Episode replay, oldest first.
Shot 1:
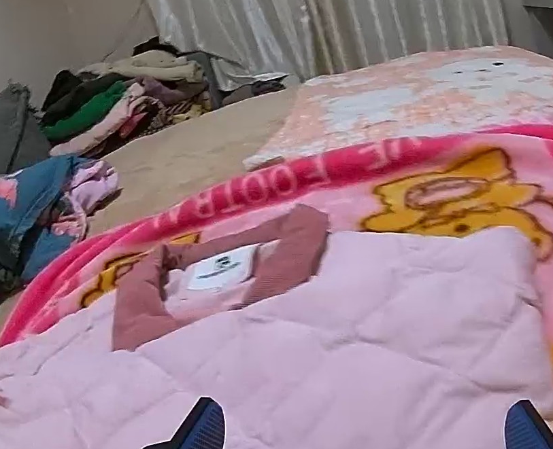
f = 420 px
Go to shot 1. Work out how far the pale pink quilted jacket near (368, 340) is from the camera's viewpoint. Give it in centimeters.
21.6 cm

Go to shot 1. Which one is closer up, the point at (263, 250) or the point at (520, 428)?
the point at (520, 428)

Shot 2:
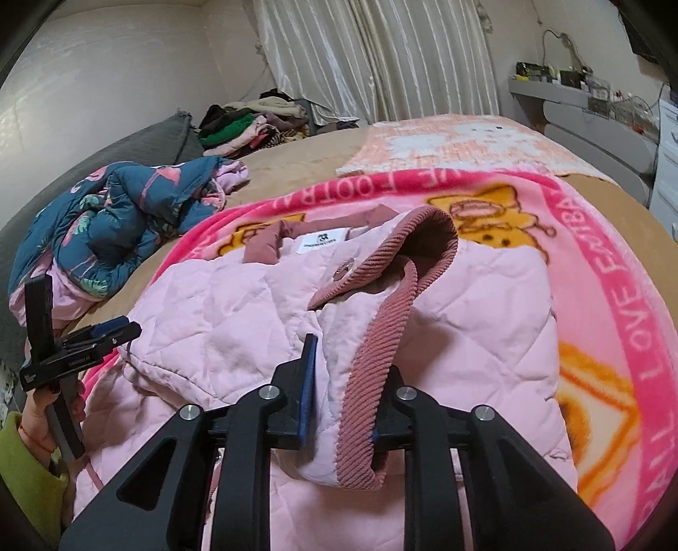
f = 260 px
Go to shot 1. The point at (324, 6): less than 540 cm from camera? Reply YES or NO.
YES

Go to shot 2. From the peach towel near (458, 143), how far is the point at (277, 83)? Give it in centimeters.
221.2 cm

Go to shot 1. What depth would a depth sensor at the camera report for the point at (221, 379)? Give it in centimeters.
23.3 cm

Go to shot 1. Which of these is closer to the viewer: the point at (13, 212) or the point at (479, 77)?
the point at (13, 212)

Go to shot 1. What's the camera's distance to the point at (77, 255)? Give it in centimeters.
67.0 cm

